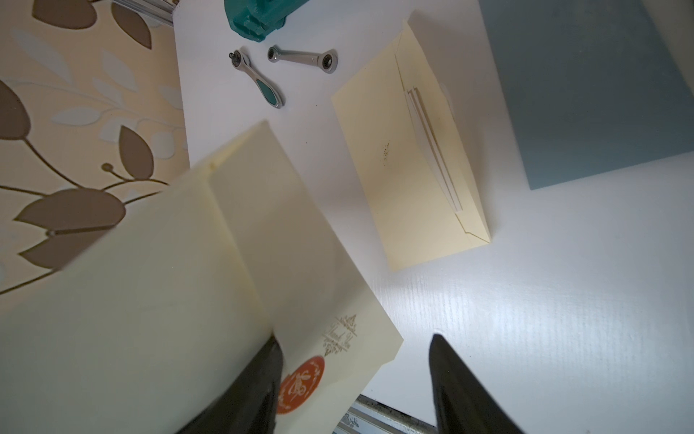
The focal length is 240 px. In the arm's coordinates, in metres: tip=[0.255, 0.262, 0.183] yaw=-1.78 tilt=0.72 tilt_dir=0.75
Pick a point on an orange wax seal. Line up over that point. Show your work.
Orange wax seal: at (301, 383)
Where the gripper would land: (459, 256)
Gap right in the picture ≈ -0.021 m
Gap up in the picture ≈ -0.017 m
Picture right, in the arm's axes = (cos(yaw), sin(yaw)) = (cos(-1.78), sin(-1.78)) = (-0.208, -0.978)
Picture up, in the arm's axes = (-sin(yaw), cos(yaw)) = (0.978, -0.208)
Move = gap right × picture right + gap up × picture up = -0.021 × (-0.208, -0.978) + (-0.017) × (0.978, -0.208) = (-0.012, 0.024) m
New position = tip + move = (0.255, 0.262) + (-0.012, 0.024) = (0.243, 0.286) m
Length of the move = √((-0.012)² + 0.024²) = 0.027 m
Lined up before the move (within 0.02 m)? 0.027 ≥ 0.02, so no
